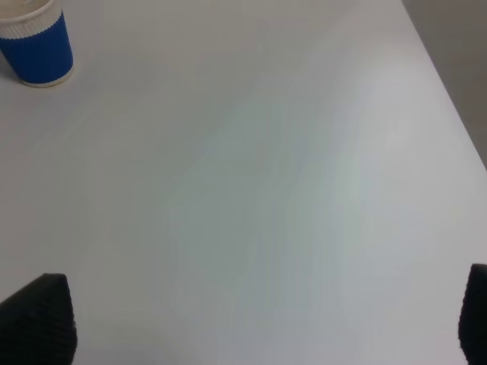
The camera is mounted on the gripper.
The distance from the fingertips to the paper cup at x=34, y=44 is 0.439 m.
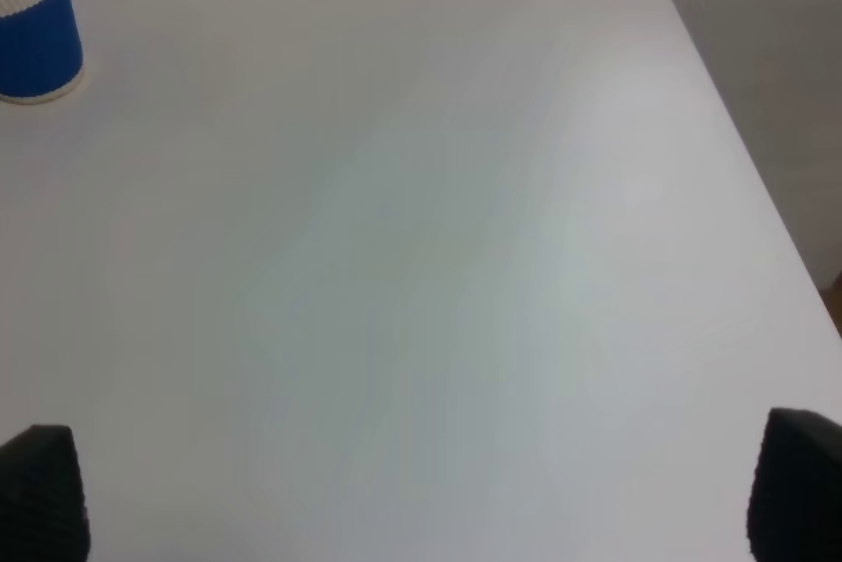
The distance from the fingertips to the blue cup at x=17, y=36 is 0.442 m.
